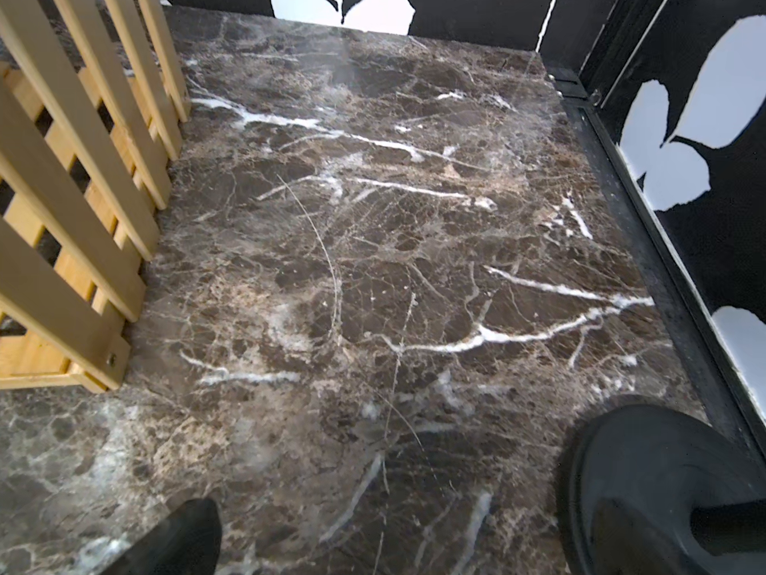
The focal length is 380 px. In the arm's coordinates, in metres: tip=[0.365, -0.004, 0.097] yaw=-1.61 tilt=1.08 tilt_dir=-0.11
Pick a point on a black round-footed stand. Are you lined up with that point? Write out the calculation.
Black round-footed stand: at (708, 531)
Spot straight below the gripper: (377, 544)
Gap right in the picture ≈ 0.136 m
Gap up in the picture ≈ 0.004 m
Picture right, in the arm's axes = (cos(yaw), sin(yaw)) = (cos(-1.61), sin(-1.61)) = (-0.039, -0.999)
Picture up, in the arm's axes = (-sin(yaw), cos(yaw)) = (0.999, -0.039)
Move = gap right × picture right + gap up × picture up = 0.136 × (-0.039, -0.999) + 0.004 × (0.999, -0.039) = (-0.001, -0.136) m
New position = tip + move = (0.365, -0.004) + (-0.001, -0.136) = (0.364, -0.140) m
Length of the move = √((-0.001)² + (-0.136)²) = 0.136 m
Lined up (within 0.02 m)? 0.136 ≥ 0.02, so no
